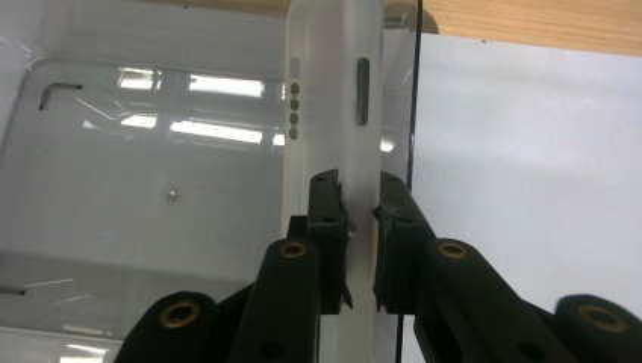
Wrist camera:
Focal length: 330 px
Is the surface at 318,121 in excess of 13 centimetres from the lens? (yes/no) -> Yes.
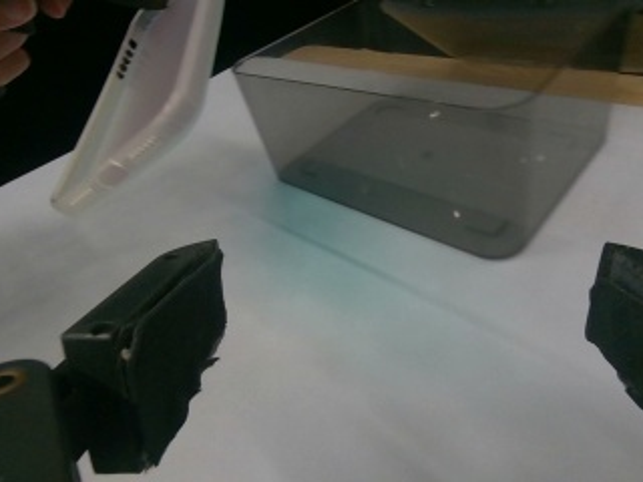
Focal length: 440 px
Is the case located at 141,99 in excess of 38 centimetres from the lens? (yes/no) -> No.
